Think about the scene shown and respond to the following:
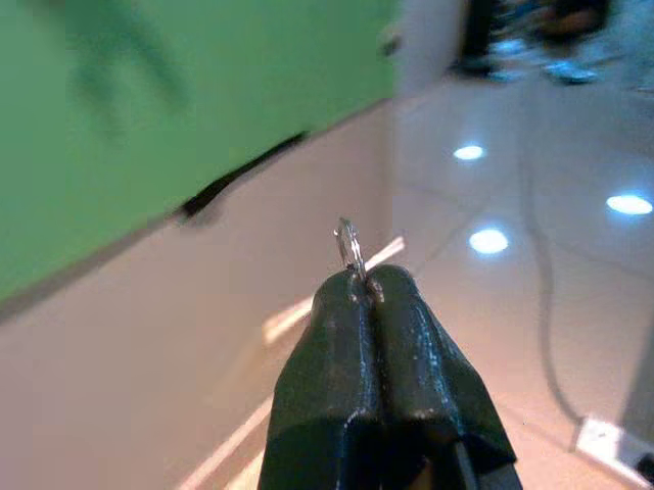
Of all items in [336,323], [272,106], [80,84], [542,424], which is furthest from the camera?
[542,424]

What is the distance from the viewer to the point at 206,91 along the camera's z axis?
0.32 metres

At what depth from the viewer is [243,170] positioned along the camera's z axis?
1.276ft

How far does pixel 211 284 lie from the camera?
42.5 cm

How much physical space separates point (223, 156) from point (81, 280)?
5.85 inches

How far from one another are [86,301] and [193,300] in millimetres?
109

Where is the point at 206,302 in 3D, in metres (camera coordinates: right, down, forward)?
(-0.128, 0.061, 0.431)

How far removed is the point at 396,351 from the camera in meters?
0.07

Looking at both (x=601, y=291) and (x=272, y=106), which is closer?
(x=272, y=106)

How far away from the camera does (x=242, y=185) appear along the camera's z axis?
1.300 feet

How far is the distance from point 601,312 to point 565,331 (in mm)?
95

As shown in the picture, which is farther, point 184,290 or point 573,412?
point 573,412

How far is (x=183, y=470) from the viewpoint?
55.2 centimetres

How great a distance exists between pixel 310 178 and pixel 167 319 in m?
0.21

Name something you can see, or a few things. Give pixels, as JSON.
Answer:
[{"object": "thin silver key ring", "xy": [349, 249]}]

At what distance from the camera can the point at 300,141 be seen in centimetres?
43.5

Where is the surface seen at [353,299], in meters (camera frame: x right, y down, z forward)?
(0.004, 0.010, 0.077)

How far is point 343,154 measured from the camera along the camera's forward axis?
0.51m
